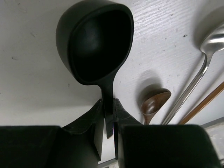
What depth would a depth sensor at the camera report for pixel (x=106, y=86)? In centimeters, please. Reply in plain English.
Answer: About 12 centimetres.
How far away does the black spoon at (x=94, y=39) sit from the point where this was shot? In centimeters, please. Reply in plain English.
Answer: The camera is 9 centimetres from the black spoon at (x=94, y=39).
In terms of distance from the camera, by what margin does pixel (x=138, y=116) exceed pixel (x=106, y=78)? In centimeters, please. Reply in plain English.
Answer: 8 centimetres more distance.
